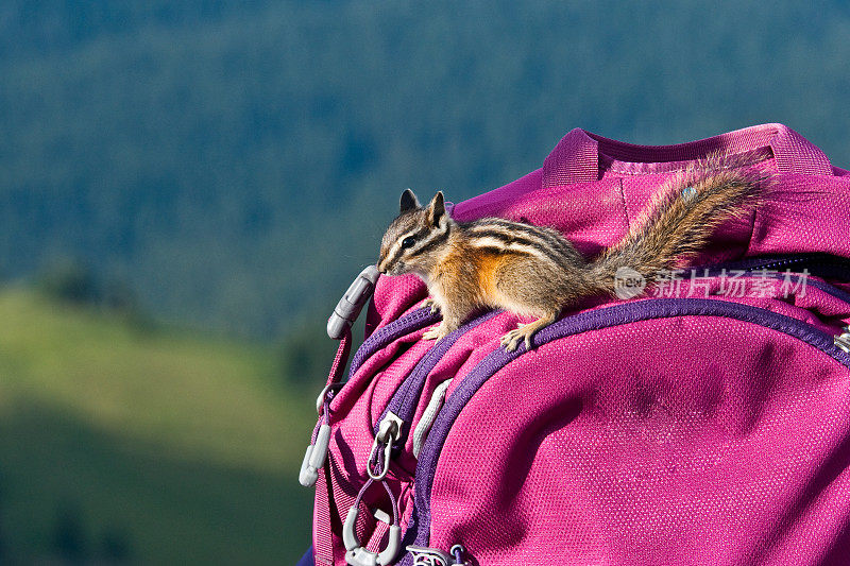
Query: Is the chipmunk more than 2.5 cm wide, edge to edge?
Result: yes
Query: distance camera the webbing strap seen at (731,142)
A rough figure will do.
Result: around 57 cm
